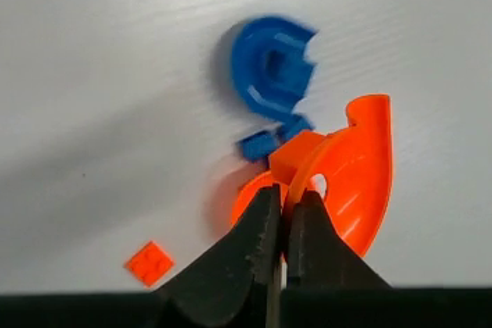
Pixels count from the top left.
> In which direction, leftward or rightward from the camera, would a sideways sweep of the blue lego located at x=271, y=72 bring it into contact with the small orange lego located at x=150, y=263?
leftward
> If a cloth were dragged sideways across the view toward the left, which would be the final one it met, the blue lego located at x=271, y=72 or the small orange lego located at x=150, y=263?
the small orange lego
